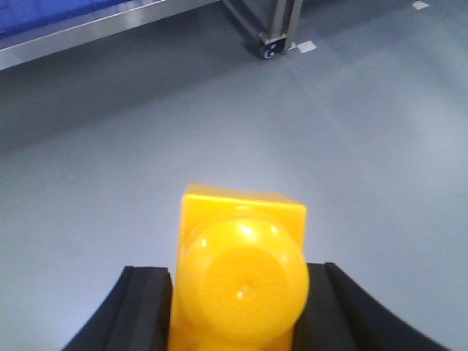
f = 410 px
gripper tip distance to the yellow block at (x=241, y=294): 3.0 centimeters
